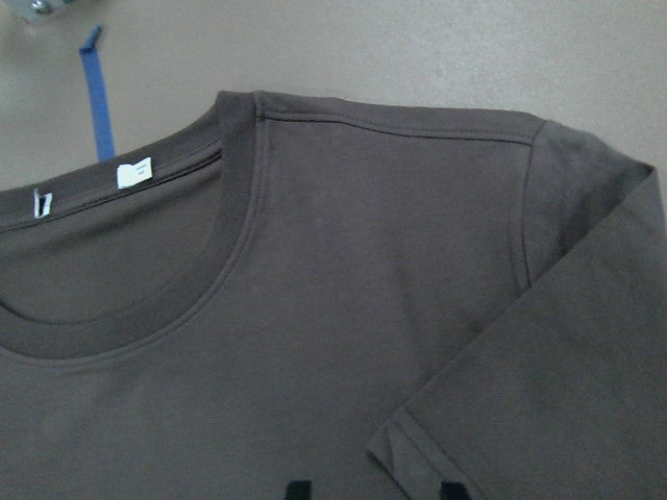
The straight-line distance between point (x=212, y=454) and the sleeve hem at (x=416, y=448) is 3.7 in.
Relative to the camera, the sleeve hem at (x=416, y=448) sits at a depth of 8.0 in.
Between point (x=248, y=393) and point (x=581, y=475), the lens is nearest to point (x=581, y=475).
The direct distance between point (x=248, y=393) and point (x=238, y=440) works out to 0.8 in.
